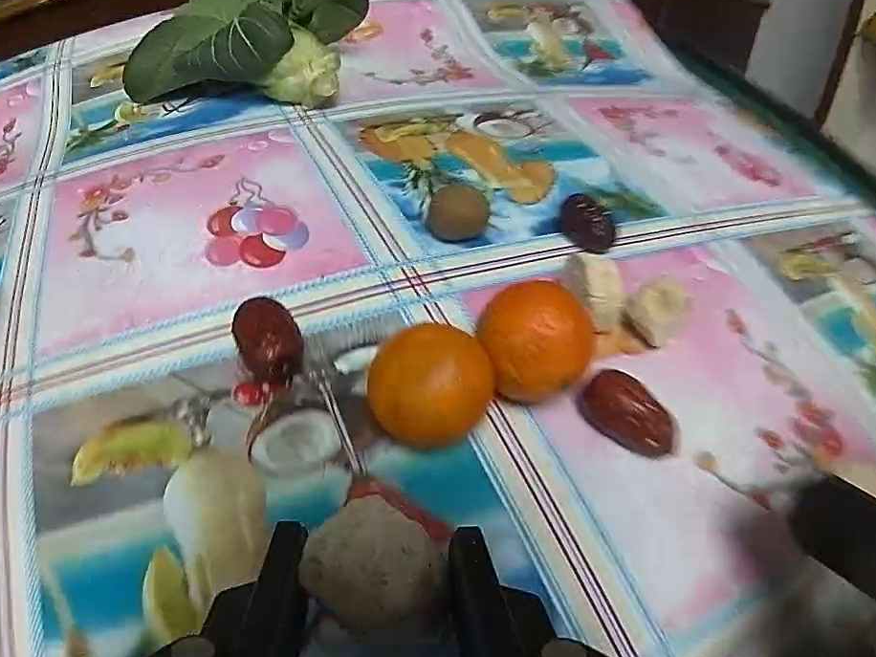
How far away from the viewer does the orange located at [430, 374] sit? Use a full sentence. The image puts the orange located at [430, 374] at a depth of 13.4 centimeters.
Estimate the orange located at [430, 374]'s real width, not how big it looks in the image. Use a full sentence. The width across the orange located at [430, 374] works out to 2.9 centimeters.
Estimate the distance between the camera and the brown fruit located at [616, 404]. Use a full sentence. The image puts the brown fruit located at [616, 404] at a depth of 14.7 centimeters.
